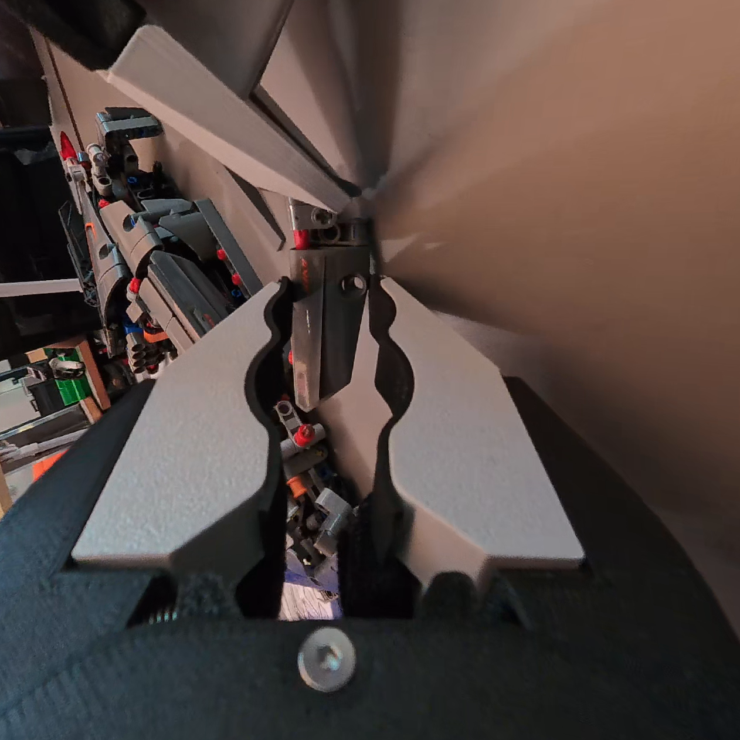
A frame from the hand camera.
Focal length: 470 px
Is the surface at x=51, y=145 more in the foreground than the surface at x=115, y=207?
No
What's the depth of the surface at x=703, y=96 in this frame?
74 mm
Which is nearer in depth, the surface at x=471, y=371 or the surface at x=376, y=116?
The surface at x=471, y=371
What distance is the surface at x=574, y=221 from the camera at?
97 mm
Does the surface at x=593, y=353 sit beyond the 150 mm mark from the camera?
No
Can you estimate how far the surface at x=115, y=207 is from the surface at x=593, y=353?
218 mm
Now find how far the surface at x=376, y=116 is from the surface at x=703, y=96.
76 mm
